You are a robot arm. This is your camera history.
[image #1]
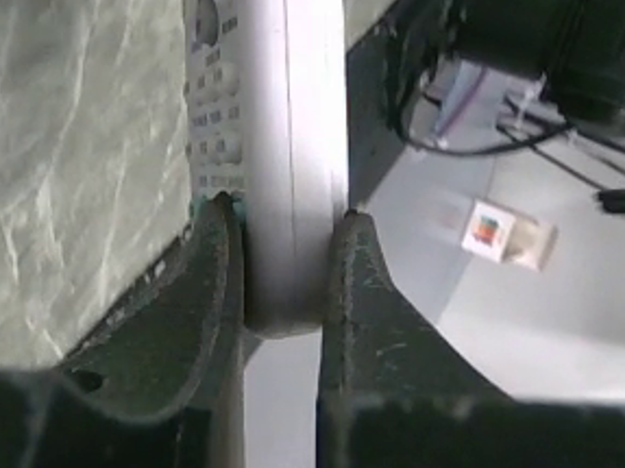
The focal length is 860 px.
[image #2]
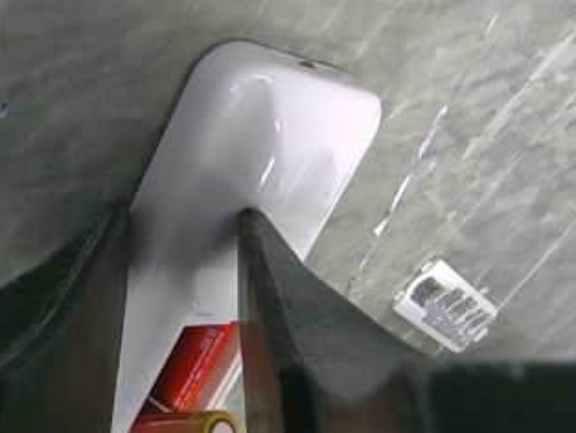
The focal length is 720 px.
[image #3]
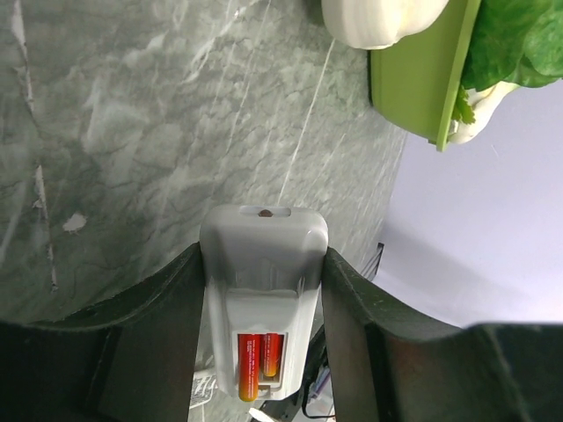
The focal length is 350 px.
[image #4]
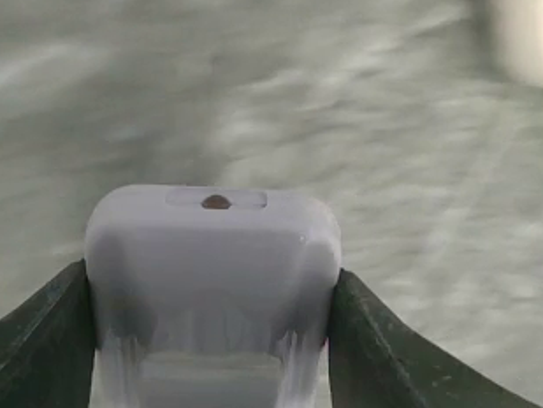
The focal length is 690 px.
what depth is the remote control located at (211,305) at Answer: 13.2 centimetres.
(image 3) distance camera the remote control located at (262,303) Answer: 14.2 centimetres.
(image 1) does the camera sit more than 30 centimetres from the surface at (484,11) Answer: Yes.
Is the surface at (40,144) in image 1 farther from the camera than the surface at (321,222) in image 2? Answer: Yes.
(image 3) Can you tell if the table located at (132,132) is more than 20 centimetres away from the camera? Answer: No.
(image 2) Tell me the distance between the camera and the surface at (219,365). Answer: 17.7 centimetres.
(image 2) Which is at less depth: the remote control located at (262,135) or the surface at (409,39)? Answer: The remote control located at (262,135).
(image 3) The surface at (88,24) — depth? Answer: 9.5 centimetres.
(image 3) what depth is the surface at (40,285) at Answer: 10.6 centimetres.
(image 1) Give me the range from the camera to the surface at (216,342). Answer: 8.9 centimetres.
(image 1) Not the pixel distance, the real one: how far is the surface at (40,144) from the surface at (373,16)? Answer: 22.8 centimetres.
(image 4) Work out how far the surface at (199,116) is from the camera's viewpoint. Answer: 25.4 centimetres.
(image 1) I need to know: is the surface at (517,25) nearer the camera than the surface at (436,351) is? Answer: No.
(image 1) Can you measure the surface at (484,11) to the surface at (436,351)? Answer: 43.0 centimetres.
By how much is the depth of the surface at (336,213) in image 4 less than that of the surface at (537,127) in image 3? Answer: 23.0 centimetres.
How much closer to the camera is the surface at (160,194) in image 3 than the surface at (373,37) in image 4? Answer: 14.7 centimetres.
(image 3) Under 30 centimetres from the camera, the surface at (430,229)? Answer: No.
